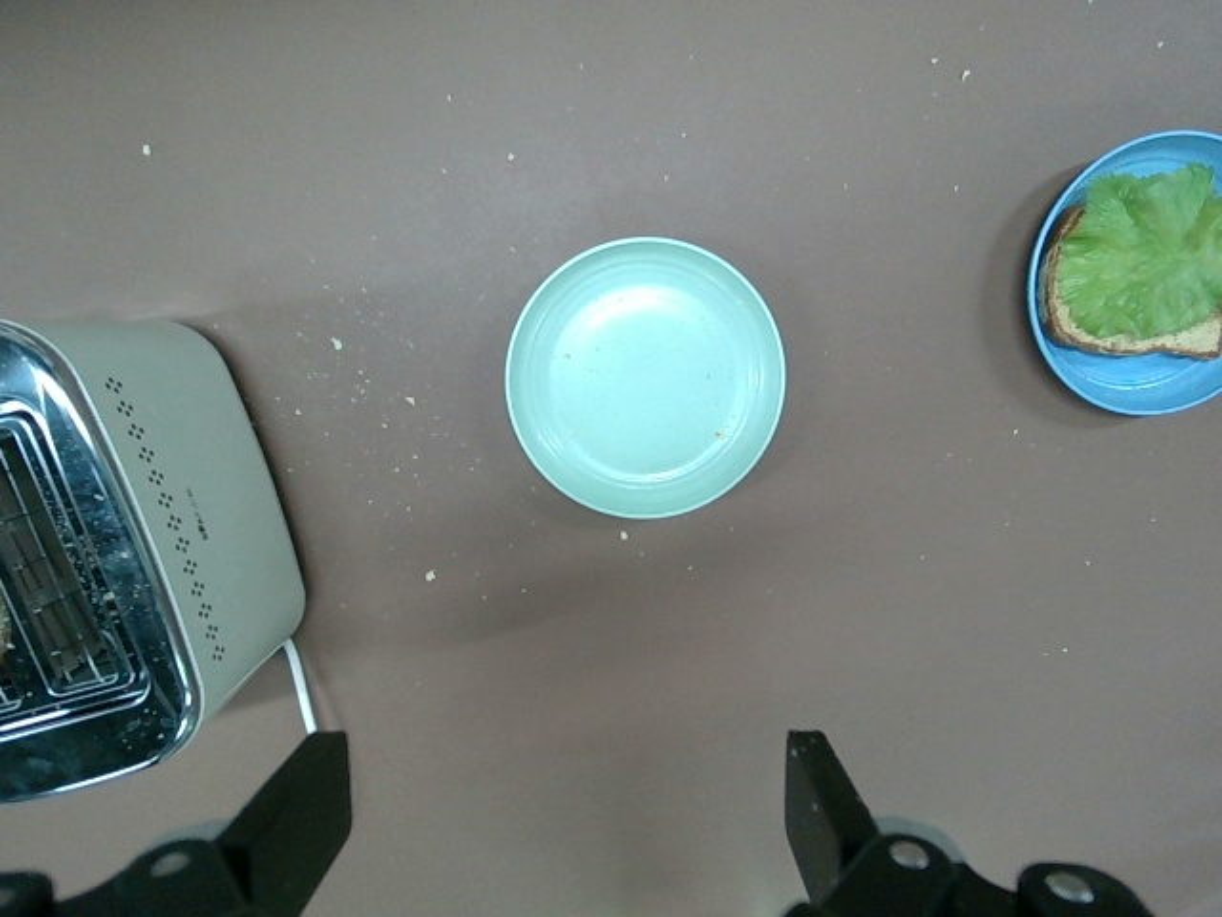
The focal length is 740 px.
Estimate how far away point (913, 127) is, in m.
0.52
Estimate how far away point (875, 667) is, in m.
0.60
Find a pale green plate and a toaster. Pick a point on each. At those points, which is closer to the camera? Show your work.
Pale green plate: pixel (644, 379), depth ≈ 54.1 cm
Toaster: pixel (191, 497), depth ≈ 42.4 cm
Depths: 42.4 < 54.1
Closer to the camera: toaster
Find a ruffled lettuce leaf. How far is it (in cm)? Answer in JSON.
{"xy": [1144, 260], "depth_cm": 51.5}
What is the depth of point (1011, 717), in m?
0.61
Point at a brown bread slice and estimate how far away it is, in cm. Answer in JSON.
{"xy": [1129, 339], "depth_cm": 53.2}
